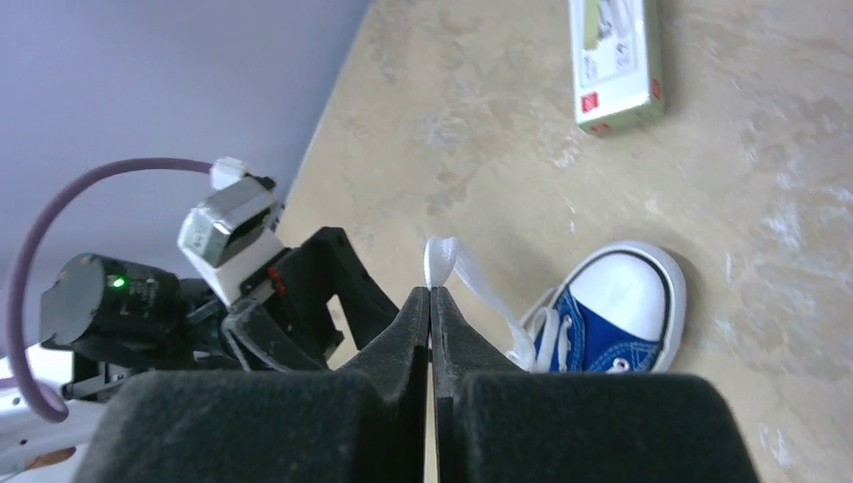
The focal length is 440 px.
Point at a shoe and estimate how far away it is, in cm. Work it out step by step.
Location: (609, 326)
Endpoints: (547, 306), (685, 306)
Size in pixels = 685 - 547 = 138 px
Physical size ≈ 9.4 cm
Distance = focal length · physical size / size in pixels = 440 · 9.4 / 138 = 30.0 cm
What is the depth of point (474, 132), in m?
0.439
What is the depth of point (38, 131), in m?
0.528
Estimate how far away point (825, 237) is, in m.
0.249
